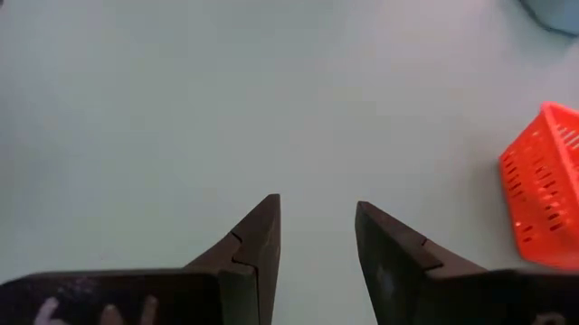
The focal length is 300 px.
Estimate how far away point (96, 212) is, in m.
0.148
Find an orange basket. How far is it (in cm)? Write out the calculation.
Position in the image: (539, 159)
Edges: (539, 113), (539, 263)
Size in pixels = 263 − 113 = 150 px
True size ≈ 10.3 cm
Distance = focal length × true size / size in pixels = 300 × 10.3 / 150 = 20.6 cm
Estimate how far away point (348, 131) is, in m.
0.220
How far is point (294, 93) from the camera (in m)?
0.226
